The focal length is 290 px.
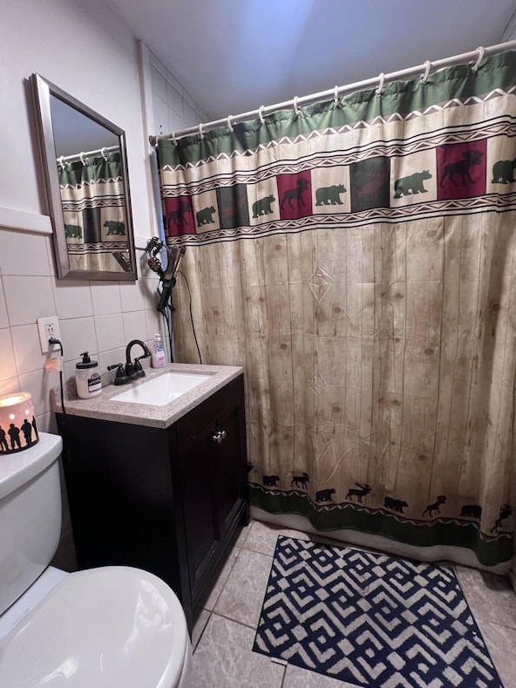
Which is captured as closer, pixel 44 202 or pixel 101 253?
pixel 44 202

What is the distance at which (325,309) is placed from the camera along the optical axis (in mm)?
1349

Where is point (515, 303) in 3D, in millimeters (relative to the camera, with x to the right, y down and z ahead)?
(963, -157, 1120)

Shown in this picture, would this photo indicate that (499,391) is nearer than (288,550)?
Yes

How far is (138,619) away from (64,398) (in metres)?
0.71

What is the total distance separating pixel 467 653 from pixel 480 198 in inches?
63.1

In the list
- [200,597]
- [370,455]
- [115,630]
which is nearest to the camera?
[115,630]

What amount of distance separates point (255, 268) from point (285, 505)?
4.04ft

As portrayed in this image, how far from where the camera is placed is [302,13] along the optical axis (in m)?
1.20

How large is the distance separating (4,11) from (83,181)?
464 millimetres

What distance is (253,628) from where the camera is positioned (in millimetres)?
1121

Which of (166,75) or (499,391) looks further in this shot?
(166,75)

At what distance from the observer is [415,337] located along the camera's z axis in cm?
126

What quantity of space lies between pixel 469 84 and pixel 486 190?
39 centimetres

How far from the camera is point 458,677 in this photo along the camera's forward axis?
0.98 m

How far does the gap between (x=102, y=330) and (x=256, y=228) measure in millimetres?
828

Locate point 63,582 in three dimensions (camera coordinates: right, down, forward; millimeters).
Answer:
(-525, 641, 789)

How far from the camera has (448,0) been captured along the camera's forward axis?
118 centimetres

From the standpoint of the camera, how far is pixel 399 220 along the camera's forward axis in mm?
1195

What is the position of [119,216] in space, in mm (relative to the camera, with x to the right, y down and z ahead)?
(-619, -572, 1276)

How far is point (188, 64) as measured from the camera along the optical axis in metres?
1.44

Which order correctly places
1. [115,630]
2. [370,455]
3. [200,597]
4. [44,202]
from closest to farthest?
[115,630]
[44,202]
[200,597]
[370,455]

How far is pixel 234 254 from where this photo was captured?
1.43 m
